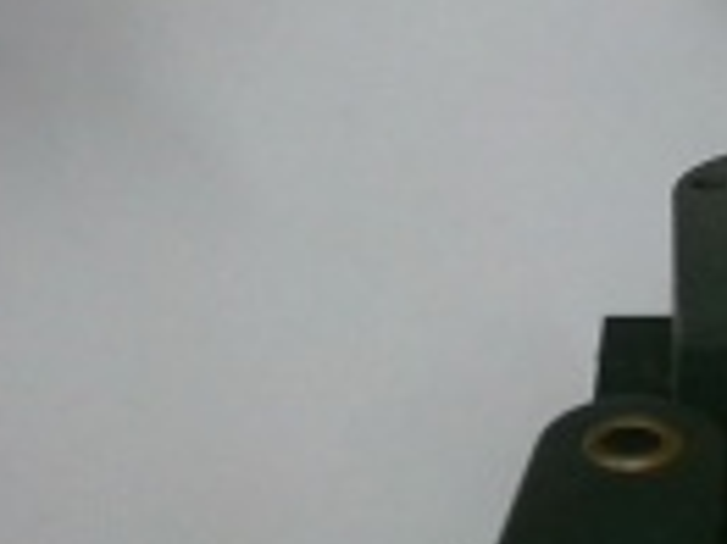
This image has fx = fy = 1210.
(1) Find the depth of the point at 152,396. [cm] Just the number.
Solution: 18.1
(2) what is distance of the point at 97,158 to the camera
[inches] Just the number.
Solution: 8.2
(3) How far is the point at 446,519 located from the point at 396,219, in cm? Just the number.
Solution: 4.6
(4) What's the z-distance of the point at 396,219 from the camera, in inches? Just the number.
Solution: 7.1
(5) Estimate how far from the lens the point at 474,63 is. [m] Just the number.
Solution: 0.187
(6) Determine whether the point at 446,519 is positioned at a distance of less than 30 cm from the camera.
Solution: Yes
